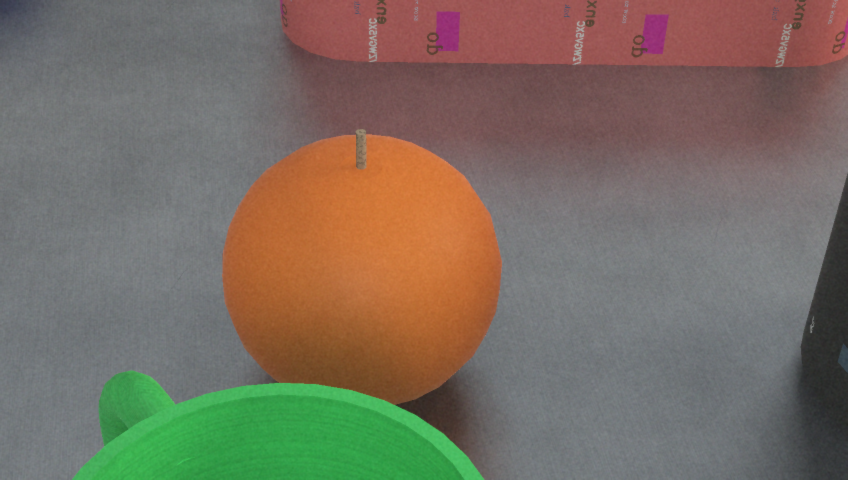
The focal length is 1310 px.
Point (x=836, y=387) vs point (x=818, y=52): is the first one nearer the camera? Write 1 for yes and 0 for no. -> 1
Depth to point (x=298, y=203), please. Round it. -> 31 centimeters
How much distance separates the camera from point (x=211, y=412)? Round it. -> 24 centimeters
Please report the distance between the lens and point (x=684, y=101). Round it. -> 47 centimeters
